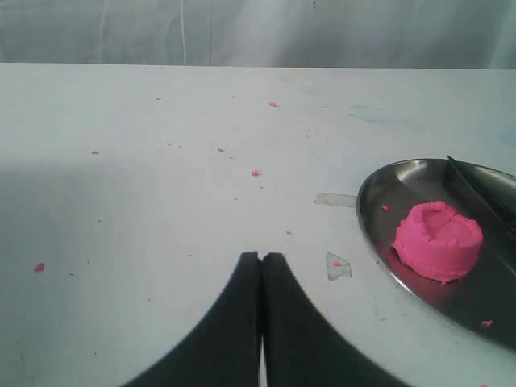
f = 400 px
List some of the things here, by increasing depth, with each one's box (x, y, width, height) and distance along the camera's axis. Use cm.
1. pink round dough: [393, 201, 90, 82], 32.7 cm
2. dark metal pan: [357, 159, 159, 190], 32.7 cm

